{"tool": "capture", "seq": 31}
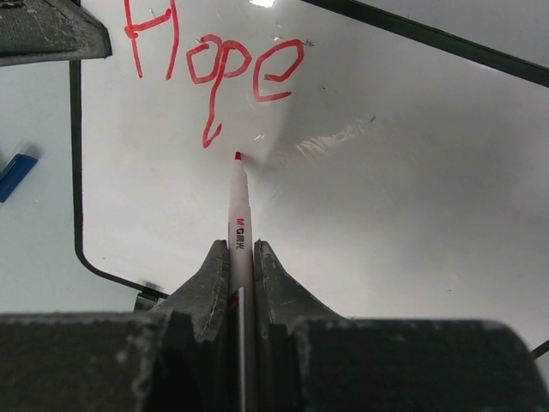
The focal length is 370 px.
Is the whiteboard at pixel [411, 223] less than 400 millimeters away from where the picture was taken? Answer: yes
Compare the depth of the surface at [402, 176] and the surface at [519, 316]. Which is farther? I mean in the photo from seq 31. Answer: the surface at [519, 316]
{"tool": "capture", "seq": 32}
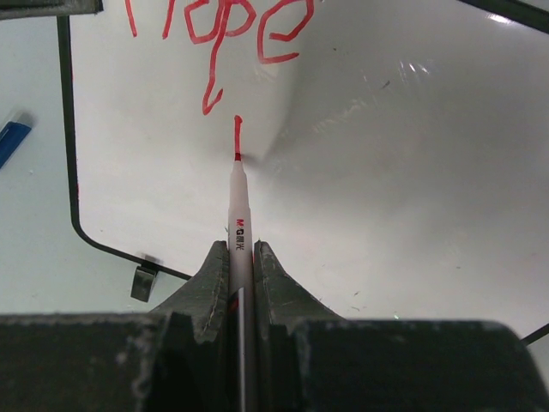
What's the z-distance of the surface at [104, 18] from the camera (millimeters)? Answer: approx. 152 millimeters
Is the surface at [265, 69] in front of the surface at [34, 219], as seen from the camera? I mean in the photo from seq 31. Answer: yes
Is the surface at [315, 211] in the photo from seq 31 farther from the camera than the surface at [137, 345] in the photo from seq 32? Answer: yes
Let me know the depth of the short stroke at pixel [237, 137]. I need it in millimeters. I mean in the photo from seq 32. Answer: approx. 181 millimeters
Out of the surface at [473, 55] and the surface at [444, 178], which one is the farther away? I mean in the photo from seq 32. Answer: the surface at [444, 178]
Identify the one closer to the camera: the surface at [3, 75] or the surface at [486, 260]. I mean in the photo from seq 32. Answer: the surface at [486, 260]
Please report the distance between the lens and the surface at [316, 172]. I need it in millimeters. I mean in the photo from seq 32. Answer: approx. 187 millimeters
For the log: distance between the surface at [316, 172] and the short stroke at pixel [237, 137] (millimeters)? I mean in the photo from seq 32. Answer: approx. 43 millimeters
